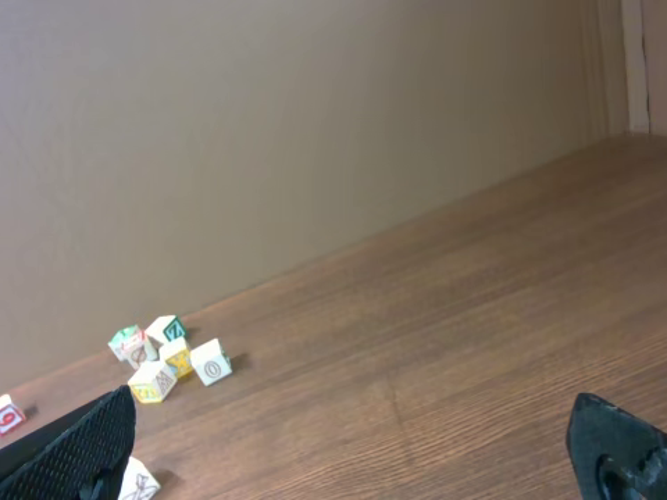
depth check: the point at (252, 357) vs the point at (203, 332), which is farther
Answer:
the point at (203, 332)
Work out how much farther the point at (185, 28) lies from the camera than the point at (298, 395) does. In inches, please. Round it.
Answer:
5 in
Can you tell if the point at (471, 178) is closer to the camera than the point at (107, 449)? Reply YES or NO.
Answer:
NO
If I'm looking through this camera, how far away is the point at (195, 242), in inches? Round it.
Answer:
24 in
distance from the point at (107, 449) to the point at (298, 395), in inches? Round it.
Answer:
13 in
What is the distance between the point at (471, 178) and the point at (203, 332), measured point to point, in inches? Round it.
Answer:
17 in
How far are the point at (195, 242) and the point at (185, 28) from each other, in inches? Round it.
Answer:
10 in
